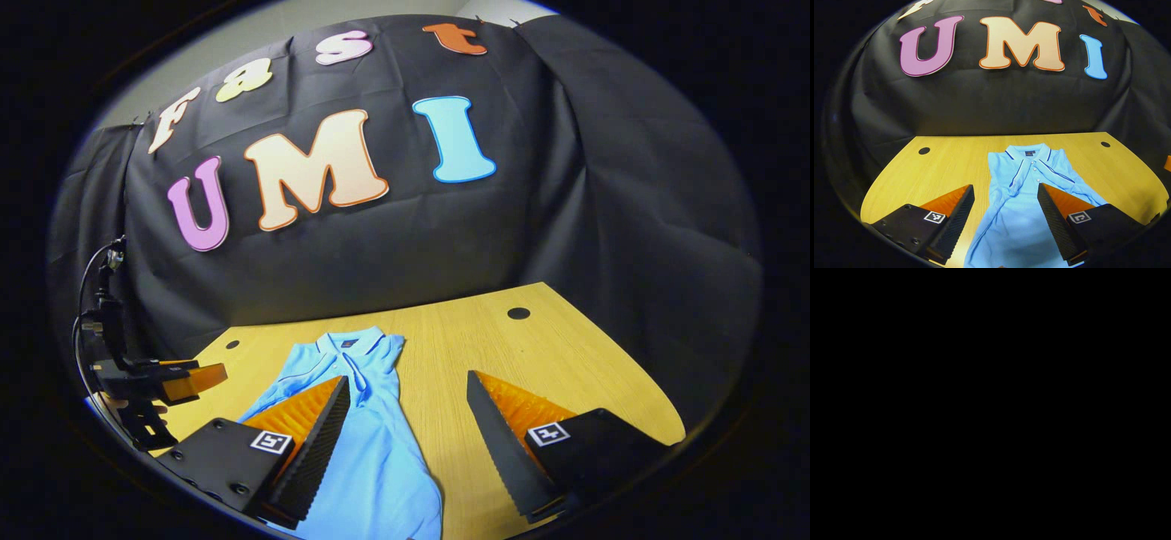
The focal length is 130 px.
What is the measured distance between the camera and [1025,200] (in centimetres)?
25.6

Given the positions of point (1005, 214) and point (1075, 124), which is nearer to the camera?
point (1005, 214)

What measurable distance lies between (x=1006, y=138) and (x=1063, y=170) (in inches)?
11.28

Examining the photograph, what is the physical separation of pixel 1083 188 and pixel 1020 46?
557mm

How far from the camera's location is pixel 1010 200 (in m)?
0.261

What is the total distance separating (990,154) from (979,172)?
84 millimetres

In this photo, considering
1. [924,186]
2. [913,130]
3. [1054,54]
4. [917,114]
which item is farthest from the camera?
[913,130]

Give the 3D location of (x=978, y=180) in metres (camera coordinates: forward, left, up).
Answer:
(0.336, 0.043, -0.148)

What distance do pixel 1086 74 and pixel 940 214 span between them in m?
0.642

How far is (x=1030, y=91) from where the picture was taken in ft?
1.454

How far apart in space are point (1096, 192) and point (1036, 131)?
393mm

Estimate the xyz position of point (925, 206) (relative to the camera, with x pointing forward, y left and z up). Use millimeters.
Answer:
(85, 63, -73)

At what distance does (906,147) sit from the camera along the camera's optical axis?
49.6 centimetres

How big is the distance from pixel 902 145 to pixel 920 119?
220 mm

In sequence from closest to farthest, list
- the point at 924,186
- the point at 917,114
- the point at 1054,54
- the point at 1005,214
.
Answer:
1. the point at 1005,214
2. the point at 924,186
3. the point at 1054,54
4. the point at 917,114

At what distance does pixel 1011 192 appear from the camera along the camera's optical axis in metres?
0.269

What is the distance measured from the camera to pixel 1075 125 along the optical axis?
520 millimetres

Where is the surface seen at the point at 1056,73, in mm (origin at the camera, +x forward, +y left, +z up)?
(389, -237, 266)

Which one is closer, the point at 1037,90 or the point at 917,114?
the point at 1037,90

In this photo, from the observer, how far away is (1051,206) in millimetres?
85

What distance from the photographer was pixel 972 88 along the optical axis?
443 mm

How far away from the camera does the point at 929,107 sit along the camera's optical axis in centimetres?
47.6

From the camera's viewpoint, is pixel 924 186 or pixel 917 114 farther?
pixel 917 114
